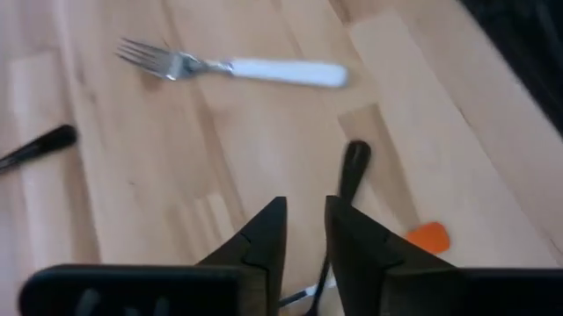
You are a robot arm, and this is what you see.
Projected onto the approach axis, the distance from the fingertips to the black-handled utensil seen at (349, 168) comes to 2.9 in.
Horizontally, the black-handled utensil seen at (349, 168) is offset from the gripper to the right.
